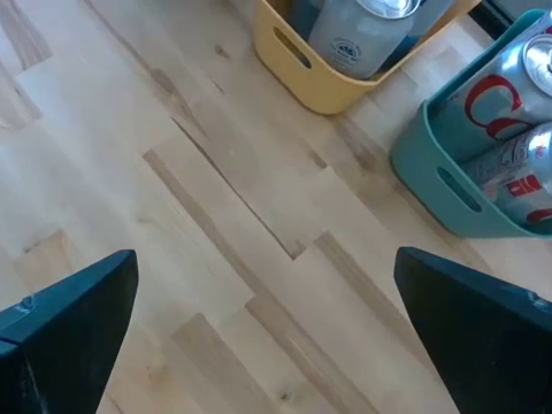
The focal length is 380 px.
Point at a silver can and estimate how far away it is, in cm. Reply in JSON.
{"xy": [524, 91], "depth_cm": 25.9}
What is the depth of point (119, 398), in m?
0.274
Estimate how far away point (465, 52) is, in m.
0.419
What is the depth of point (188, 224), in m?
0.317
